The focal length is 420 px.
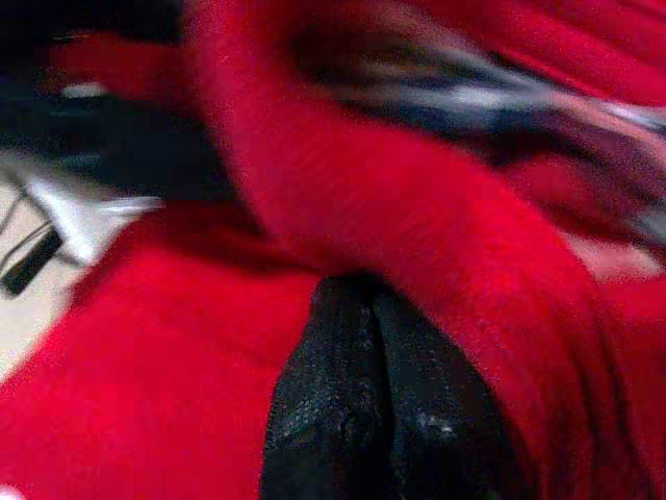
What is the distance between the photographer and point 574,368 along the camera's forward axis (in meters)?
0.068

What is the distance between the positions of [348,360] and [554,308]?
1.34 inches

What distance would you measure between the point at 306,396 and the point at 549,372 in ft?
0.126

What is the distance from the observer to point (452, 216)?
69 millimetres

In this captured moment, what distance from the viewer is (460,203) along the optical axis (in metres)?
0.070

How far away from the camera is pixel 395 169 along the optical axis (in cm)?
6.9

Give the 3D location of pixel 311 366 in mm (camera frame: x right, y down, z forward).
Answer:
(-3, 18, 64)

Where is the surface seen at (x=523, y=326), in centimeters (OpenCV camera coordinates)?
(2.9, 1.3, 6.4)

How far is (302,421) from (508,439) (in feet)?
0.096

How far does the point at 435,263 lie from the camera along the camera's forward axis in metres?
0.068

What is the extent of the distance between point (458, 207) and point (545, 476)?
4.4 centimetres

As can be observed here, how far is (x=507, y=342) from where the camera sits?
64 millimetres

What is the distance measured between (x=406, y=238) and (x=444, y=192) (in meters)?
0.010

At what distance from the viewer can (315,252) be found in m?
0.077

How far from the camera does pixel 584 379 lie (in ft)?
0.229

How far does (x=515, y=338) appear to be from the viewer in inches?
2.51

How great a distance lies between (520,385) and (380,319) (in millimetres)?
23

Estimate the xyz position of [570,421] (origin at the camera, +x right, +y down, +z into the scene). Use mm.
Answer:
(39, 29, 68)
